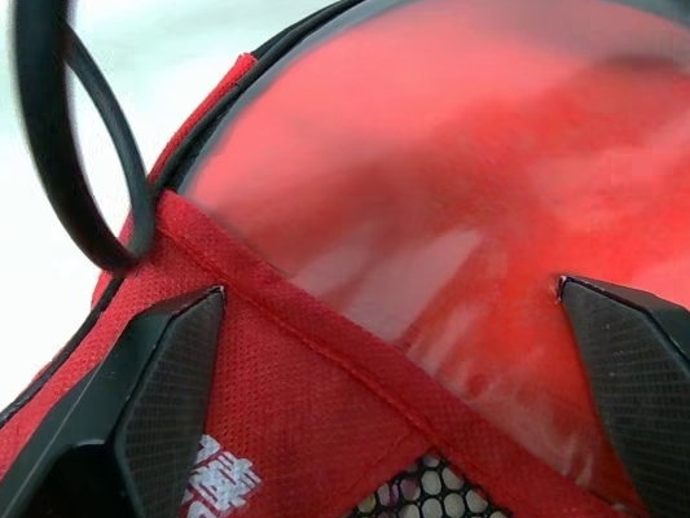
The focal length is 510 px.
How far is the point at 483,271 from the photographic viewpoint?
103 millimetres

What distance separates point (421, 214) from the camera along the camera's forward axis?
10.9 centimetres

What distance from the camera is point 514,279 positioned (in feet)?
0.334

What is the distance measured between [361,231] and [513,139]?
44mm

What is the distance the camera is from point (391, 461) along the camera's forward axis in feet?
0.295

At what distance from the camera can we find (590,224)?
0.111 m

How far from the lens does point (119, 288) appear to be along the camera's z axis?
0.105m

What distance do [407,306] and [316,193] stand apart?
1.30 inches

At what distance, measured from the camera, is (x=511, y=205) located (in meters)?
0.113

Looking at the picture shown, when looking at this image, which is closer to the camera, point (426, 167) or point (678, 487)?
point (678, 487)

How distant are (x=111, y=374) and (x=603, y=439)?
84 millimetres

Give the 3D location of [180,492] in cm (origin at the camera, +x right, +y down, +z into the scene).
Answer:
(-2.4, 3.4, 7.3)

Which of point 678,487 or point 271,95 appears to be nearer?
point 678,487

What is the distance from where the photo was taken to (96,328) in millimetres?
101

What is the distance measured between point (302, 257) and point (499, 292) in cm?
4.1

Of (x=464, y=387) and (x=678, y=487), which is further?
(x=464, y=387)

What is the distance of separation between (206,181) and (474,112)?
0.068 m

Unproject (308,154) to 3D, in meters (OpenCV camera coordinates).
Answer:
(-0.009, -0.025, 0.124)

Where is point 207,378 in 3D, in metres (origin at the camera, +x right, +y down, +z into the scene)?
(-0.023, 0.020, 0.084)

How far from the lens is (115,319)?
0.336 ft

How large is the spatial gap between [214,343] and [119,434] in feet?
0.095
